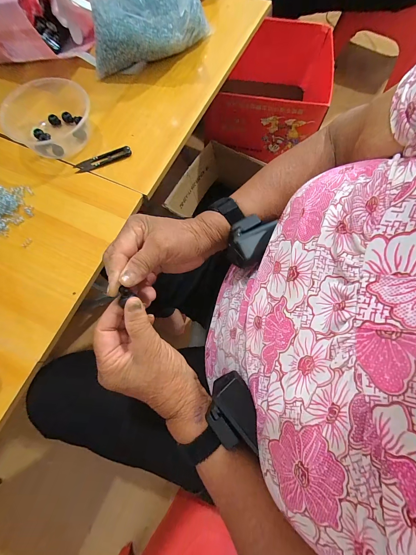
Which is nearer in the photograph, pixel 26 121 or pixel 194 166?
pixel 26 121

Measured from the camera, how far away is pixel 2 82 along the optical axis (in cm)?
51.1

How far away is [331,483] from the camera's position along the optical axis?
0.463 feet

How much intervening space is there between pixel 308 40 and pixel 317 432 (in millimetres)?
1118

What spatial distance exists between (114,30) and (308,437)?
65.0cm

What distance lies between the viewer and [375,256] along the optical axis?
155mm

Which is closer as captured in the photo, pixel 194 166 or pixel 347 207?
pixel 347 207

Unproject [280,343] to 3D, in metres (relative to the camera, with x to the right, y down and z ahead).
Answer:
(0.054, 0.049, 0.189)

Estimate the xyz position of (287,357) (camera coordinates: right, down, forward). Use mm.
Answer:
(58, 59, 185)

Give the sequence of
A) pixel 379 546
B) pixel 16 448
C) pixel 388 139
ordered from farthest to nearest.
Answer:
pixel 16 448 → pixel 388 139 → pixel 379 546

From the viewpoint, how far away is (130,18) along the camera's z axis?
0.440m

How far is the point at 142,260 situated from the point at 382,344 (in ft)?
0.659

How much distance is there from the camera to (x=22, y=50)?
0.466 metres

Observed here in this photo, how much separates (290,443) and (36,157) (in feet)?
1.830

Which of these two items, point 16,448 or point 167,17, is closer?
point 167,17

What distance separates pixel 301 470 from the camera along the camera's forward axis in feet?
0.503

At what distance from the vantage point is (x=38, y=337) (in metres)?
0.359

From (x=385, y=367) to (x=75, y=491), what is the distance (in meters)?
0.961

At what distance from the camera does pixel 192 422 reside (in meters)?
0.228

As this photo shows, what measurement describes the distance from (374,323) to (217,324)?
0.190 meters

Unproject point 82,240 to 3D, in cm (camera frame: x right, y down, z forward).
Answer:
(-20.2, -6.0, 40.4)

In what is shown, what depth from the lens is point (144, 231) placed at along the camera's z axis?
0.867ft

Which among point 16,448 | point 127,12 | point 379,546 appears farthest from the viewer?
point 16,448
